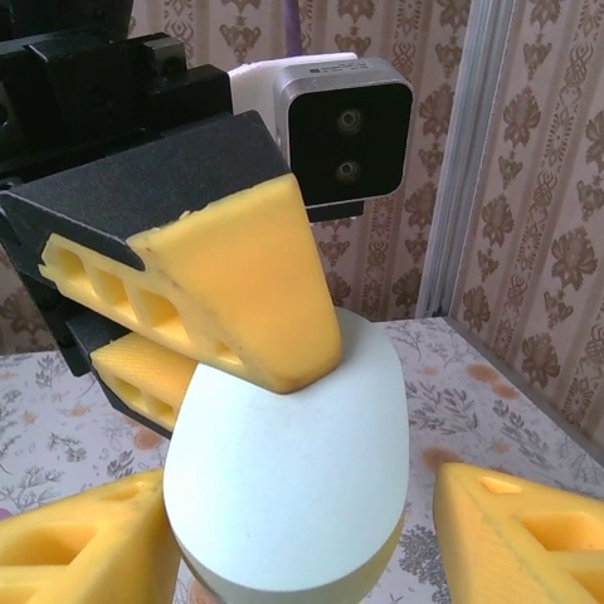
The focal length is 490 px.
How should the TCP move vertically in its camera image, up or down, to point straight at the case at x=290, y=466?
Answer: up
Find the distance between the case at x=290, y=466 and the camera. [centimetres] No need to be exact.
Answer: 8
